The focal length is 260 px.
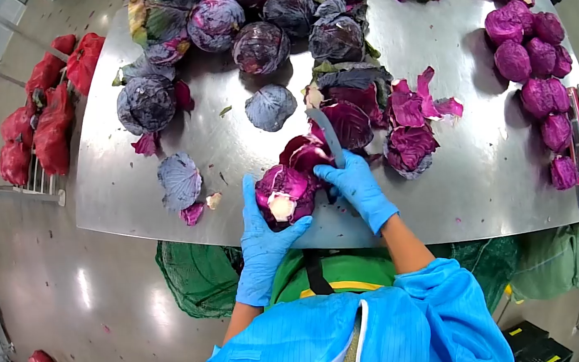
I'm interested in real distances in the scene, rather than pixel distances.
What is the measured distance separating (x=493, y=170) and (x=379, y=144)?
0.961 feet

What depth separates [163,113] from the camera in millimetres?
453

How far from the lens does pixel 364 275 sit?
407 millimetres

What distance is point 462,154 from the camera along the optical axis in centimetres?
45.7

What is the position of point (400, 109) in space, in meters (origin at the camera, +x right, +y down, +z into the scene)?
(0.218, -0.143, 0.457)

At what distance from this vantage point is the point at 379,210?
36.0 centimetres

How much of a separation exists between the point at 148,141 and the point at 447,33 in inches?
30.84

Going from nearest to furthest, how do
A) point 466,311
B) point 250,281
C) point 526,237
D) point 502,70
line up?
point 466,311
point 250,281
point 502,70
point 526,237

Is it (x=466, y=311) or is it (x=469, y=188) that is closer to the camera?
(x=466, y=311)

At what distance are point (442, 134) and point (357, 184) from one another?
25.7cm

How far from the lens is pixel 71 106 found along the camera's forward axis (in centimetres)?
145.4

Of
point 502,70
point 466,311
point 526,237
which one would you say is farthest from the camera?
point 526,237

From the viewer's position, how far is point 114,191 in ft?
1.76

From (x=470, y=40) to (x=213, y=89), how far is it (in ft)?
2.20

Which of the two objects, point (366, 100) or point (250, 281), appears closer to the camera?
point (250, 281)

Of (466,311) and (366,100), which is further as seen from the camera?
(366,100)

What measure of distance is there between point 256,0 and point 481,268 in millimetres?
1167

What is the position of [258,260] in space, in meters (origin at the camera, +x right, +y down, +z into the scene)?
(-0.047, 0.118, 0.370)

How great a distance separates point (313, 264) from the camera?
454 millimetres

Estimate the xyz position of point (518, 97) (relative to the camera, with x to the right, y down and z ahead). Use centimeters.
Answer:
(61.5, -23.0, 45.2)

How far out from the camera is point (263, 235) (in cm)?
38.4

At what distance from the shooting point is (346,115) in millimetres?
431

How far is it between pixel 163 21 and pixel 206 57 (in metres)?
0.18
